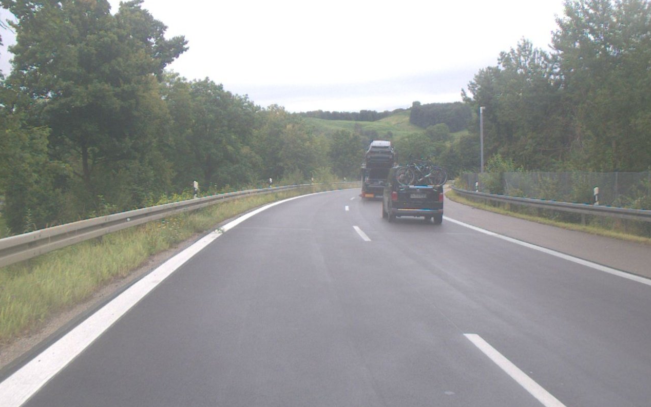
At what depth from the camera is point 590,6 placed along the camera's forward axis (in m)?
35.9

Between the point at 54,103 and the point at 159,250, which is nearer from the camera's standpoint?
the point at 159,250

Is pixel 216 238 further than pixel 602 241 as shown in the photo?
No

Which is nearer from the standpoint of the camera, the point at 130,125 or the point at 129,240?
the point at 129,240

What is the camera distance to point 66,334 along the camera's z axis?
8.06 metres

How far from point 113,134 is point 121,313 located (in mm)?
21630

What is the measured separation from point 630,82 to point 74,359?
29394 mm

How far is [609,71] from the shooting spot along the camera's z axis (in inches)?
1406

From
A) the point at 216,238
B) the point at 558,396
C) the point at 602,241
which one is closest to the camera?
the point at 558,396

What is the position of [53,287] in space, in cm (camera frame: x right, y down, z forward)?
(-299, 88, 904)

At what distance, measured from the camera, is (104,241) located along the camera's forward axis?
14298mm

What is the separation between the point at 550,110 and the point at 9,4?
1663 inches

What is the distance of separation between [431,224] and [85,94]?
12.5 m

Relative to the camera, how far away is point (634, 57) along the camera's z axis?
109 feet

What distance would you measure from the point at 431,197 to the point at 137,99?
10588 mm

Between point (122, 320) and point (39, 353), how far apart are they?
166cm

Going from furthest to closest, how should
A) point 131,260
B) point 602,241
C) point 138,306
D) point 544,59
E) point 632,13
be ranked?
point 544,59 → point 632,13 → point 602,241 → point 131,260 → point 138,306

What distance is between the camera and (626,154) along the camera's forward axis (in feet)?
117

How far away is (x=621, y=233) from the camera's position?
25.0m

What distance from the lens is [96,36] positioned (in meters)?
29.2

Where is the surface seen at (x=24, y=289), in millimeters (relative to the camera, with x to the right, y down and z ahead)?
(-3155, 857, 8630)

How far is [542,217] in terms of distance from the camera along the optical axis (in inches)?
1337

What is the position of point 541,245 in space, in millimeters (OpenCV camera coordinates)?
(5240, 970, 20349)
